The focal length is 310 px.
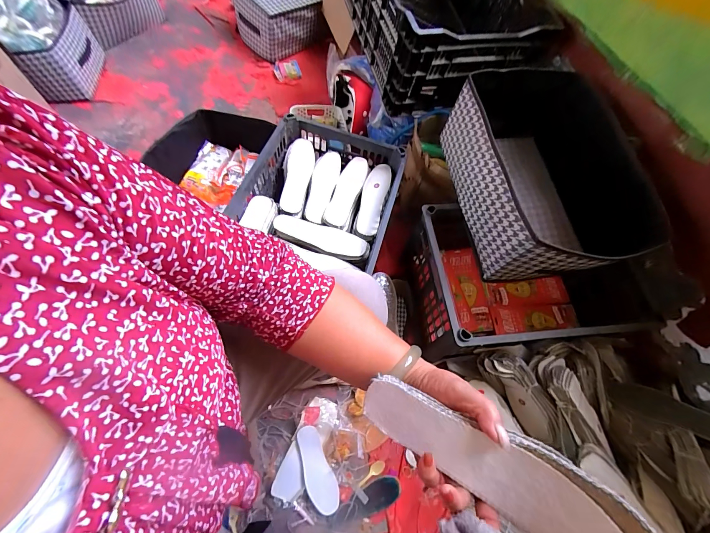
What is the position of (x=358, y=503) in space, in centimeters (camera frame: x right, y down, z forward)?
(0.8, 52.7, 68.7)

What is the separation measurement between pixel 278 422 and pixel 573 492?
2.152 feet

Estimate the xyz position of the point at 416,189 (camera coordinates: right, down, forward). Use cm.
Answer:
(17.7, -22.2, 89.7)

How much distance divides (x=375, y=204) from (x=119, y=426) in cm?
70.5

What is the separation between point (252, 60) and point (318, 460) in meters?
1.66

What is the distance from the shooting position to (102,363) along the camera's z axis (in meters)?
0.17

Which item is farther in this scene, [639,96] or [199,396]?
[639,96]

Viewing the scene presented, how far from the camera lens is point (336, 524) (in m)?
0.67

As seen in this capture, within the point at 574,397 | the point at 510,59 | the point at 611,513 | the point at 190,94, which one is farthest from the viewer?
the point at 190,94

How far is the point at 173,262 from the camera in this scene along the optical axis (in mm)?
240

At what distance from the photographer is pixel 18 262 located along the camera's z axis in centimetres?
15.2

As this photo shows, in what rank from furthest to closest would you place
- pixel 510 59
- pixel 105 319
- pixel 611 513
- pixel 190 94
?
pixel 190 94, pixel 510 59, pixel 611 513, pixel 105 319

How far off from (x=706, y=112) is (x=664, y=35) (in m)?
0.20

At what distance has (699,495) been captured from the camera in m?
0.61

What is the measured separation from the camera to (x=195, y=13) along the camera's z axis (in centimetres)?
174.1

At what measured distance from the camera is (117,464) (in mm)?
182

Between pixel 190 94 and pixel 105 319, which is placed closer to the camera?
pixel 105 319

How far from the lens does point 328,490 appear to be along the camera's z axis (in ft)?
2.27

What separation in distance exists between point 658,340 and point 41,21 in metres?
2.21

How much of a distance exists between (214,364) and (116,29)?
1.93 metres

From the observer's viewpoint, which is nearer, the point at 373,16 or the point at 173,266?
the point at 173,266

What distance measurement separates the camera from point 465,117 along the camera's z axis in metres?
0.68

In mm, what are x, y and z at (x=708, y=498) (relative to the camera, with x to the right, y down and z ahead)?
(691, 453, 606)
